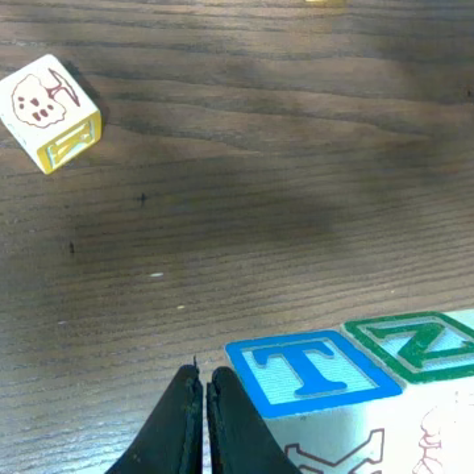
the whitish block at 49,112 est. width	31 millimetres.
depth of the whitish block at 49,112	163 millimetres.
